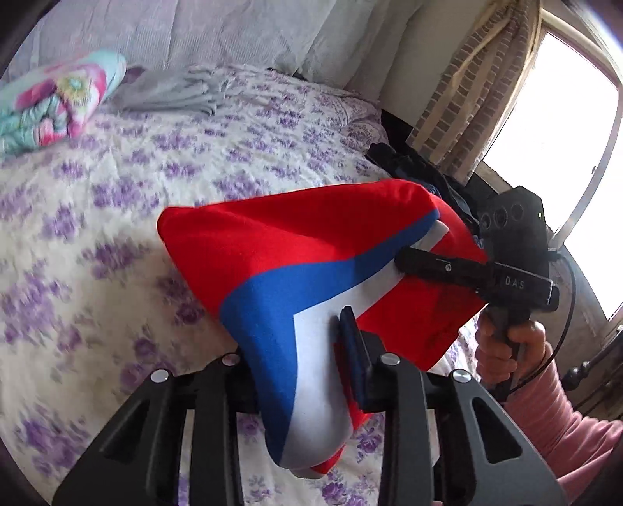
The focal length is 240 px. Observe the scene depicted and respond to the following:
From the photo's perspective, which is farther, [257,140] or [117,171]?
[257,140]

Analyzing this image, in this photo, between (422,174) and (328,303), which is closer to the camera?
(328,303)

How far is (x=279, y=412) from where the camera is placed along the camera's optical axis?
7.3cm

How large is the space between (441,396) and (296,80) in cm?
90.0

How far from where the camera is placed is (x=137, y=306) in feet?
0.458

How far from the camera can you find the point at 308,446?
71 millimetres

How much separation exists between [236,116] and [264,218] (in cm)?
50.5

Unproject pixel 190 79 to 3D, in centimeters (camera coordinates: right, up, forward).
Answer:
(-28.4, 42.1, 40.1)

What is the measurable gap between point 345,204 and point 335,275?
56mm

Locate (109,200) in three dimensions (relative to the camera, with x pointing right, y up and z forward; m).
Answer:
(-0.212, 0.059, 0.183)

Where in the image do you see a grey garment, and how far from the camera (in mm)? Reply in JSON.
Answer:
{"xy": [175, 93], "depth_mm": 380}

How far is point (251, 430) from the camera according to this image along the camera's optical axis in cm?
11.6

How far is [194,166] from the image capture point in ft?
0.946

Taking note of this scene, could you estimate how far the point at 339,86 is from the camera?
2.605ft

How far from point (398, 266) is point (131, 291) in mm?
201

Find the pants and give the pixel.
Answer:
[280,249]

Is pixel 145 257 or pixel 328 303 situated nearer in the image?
pixel 328 303

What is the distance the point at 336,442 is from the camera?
0.077 metres

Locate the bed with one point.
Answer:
(97, 217)

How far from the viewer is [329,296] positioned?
131mm

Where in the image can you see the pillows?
[194,30]

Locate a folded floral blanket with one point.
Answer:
[58,101]
